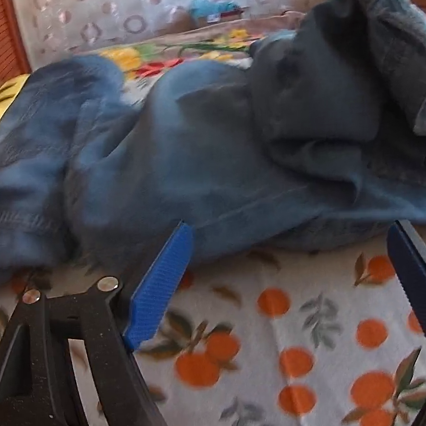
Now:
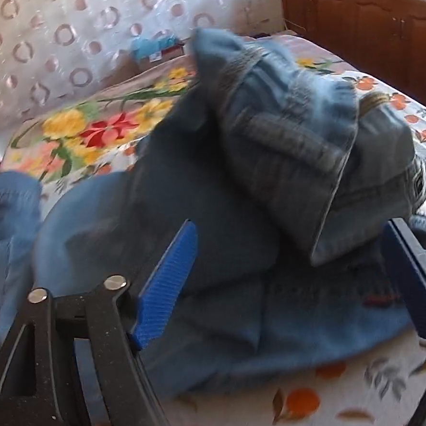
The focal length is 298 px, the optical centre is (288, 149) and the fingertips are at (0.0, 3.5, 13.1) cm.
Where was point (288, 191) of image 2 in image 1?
[408, 66]
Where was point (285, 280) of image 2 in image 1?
[375, 159]
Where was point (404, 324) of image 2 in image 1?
out of view
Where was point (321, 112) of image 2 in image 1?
out of view
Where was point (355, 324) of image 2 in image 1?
out of view
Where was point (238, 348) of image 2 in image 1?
[338, 200]
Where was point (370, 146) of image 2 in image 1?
out of view
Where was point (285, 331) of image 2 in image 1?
[378, 191]
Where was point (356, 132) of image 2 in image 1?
out of view
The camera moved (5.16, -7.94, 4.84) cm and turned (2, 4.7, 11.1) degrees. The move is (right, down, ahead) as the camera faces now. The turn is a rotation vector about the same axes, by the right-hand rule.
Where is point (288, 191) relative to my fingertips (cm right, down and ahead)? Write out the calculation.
In image 1: (408, 66)
Lens distortion: too large to triangulate
Depth by eye ≈ 13.3 cm
Right of the camera = (x - centre x) · depth / focal length = (288 - 288) · 13.3 / 298 = 0.0 cm
Down from the camera = (y - centre y) · depth / focal length = (191 - 149) · 13.3 / 298 = 1.9 cm
Offset = (right, down, depth) - fingertips = (0.0, 1.9, 13.3) - (0.0, 3.5, 13.1) = (0.0, -1.6, 0.2) cm
Between the fingers? maybe
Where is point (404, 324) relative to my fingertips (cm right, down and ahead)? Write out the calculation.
In image 1: out of view, so can't triangulate
Depth by eye ≈ 15.3 cm
Right of the camera ≈ 7.3 cm
Down from the camera ≈ 11.0 cm
Offset = (right, down, depth) - fingertips = (7.3, 11.0, 15.3) - (0.0, 3.5, 13.1) = (7.3, 7.5, 2.2) cm
Between the fingers? no
